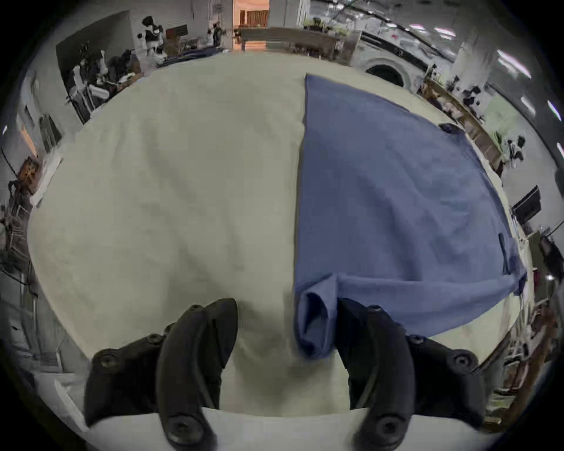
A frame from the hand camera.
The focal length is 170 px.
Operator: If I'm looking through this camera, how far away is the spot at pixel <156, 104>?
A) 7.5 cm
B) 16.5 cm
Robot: B)
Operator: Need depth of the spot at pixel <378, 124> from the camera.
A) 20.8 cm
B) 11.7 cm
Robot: A)
